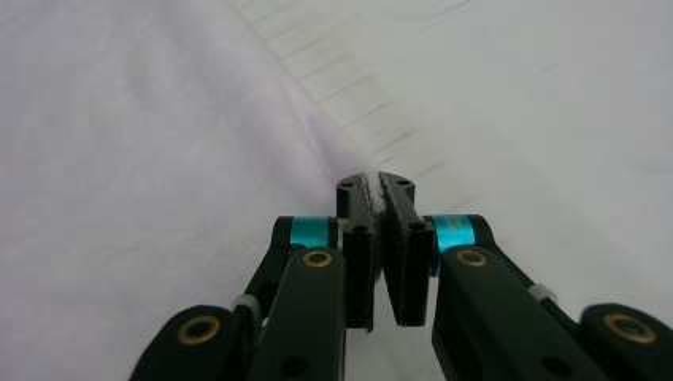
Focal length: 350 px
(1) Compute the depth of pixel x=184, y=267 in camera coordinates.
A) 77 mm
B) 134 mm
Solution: B)
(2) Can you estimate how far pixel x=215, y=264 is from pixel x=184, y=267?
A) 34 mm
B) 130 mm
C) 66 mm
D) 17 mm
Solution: D)
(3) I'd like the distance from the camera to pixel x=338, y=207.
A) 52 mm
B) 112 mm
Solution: B)
